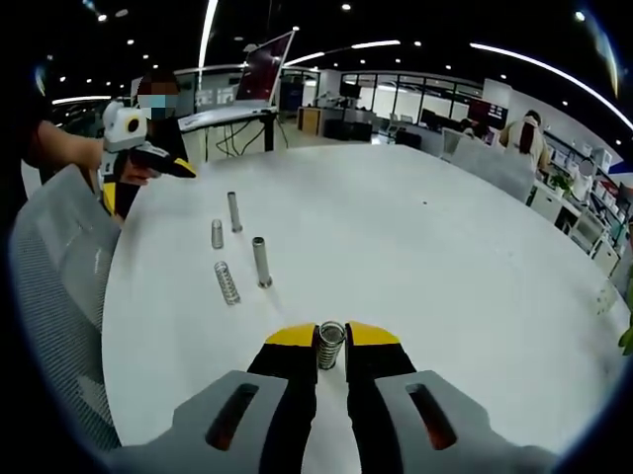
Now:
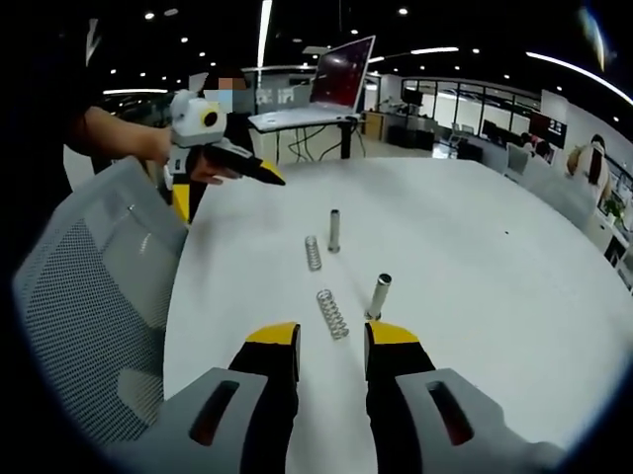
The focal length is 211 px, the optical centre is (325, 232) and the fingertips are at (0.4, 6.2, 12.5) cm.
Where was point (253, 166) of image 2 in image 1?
[169, 163]
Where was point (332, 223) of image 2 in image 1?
[230, 205]
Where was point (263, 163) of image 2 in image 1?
[177, 160]
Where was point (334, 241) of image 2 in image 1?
[236, 223]
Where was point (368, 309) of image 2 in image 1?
[259, 278]
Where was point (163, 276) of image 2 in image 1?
[101, 273]
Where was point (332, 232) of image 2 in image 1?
[232, 214]
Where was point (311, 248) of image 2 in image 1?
[216, 231]
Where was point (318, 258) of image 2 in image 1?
[222, 239]
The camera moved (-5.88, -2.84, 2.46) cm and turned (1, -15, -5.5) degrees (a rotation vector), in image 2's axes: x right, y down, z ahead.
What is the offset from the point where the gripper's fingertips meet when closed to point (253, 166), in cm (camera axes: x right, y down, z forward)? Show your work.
In image 1: (169, 163)
Lens distortion: too large to triangulate
Depth by eye ≈ 28.7 cm
Right of the camera ≈ -10.5 cm
Down from the camera ≈ -9.8 cm
From the fingertips = (right, down, depth) - fingertips = (-10.5, -9.8, 28.7) - (0.4, 6.2, 12.5) = (-10.9, -16.0, 16.2) cm
Between the fingers? no
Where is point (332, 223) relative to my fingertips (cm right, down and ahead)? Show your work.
In image 1: (230, 205)
Lens distortion: too large to triangulate
Depth by eye ≈ 25.9 cm
Right of the camera = (x - centre x) * depth / focal length = (332 - 325) * 25.9 / 211 = 0.9 cm
Down from the camera = (y - centre y) * depth / focal length = (223 - 232) * 25.9 / 211 = -1.1 cm
From the fingertips = (right, down, depth) - fingertips = (0.9, -1.1, 25.9) - (0.4, 6.2, 12.5) = (0.5, -7.3, 13.4) cm
Between the fingers? no
